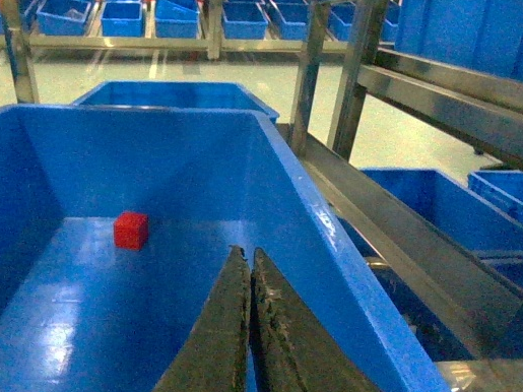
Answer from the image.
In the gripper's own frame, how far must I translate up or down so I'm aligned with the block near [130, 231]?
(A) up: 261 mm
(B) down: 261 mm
(B) down: 261 mm
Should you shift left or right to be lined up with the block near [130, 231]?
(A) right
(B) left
(B) left
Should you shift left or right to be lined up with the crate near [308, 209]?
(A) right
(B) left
(A) right
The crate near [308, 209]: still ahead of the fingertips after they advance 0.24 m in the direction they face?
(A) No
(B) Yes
(A) No
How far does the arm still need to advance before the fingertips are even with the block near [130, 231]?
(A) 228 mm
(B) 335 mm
(B) 335 mm
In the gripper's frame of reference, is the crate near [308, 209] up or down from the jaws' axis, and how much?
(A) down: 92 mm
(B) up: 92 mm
(A) down: 92 mm
